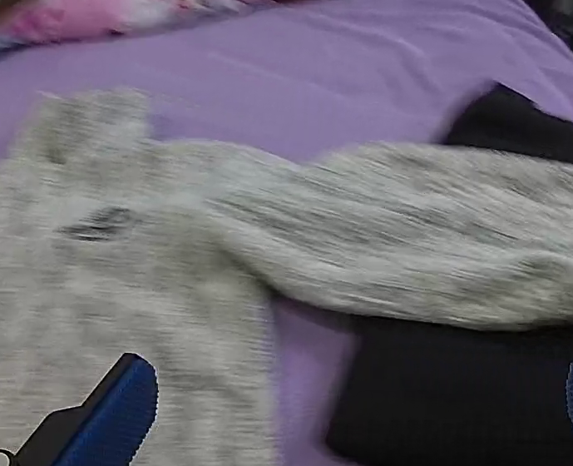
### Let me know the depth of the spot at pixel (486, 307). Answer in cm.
The depth is 35.2 cm.

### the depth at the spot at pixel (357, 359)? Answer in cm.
37.9 cm.

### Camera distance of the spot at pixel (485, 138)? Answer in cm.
The depth is 47.6 cm.

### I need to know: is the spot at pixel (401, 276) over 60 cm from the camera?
No

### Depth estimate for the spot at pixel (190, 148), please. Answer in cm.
It's about 58.5 cm away.

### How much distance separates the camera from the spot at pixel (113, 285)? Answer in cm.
The depth is 46.0 cm.

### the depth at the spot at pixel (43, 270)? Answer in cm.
About 48.1 cm.

